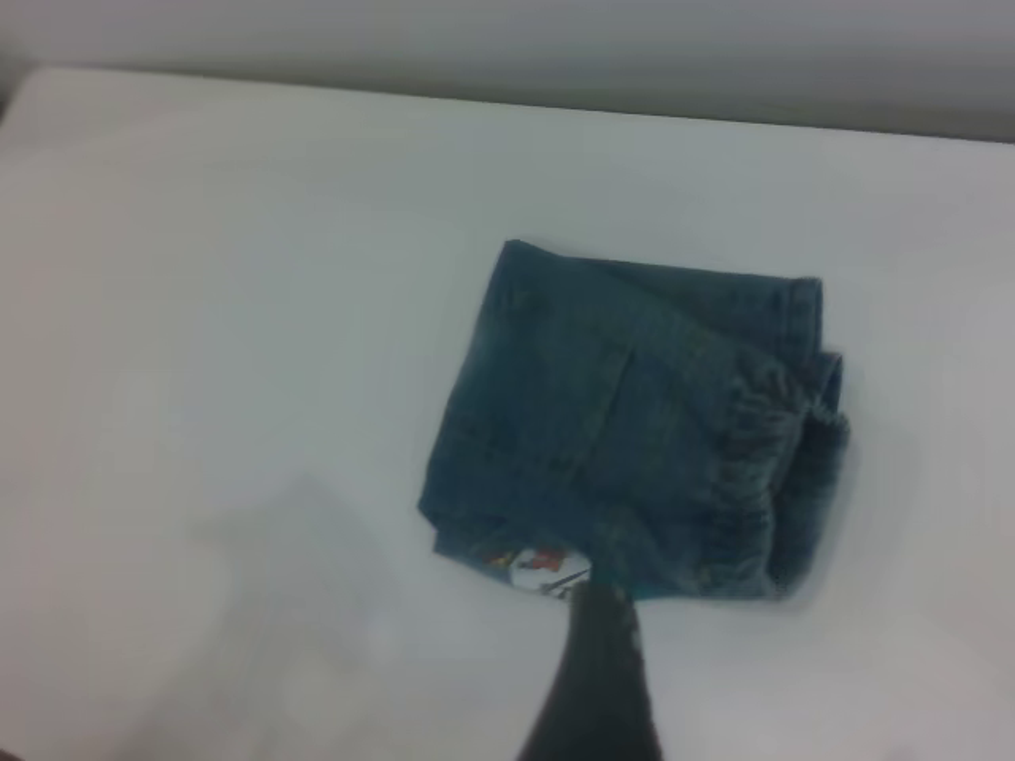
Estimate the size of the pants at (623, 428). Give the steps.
Physical span ≈ 27.5 cm
Opposite edges: (445, 406), (842, 457)
Span in pixels = sqrt((842 - 445)^2 + (457 - 406)^2) = 400 px
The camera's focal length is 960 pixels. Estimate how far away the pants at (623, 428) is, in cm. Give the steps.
Depth = focal length * physical span / span in pixels = 960 * 27.5 / 400 = 66.0 cm
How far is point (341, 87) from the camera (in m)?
0.928
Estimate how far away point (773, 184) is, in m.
0.695
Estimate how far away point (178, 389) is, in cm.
80.8
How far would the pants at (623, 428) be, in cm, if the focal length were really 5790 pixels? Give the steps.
Depth = focal length * physical span / span in pixels = 5790 * 27.5 / 400 = 398.1 cm
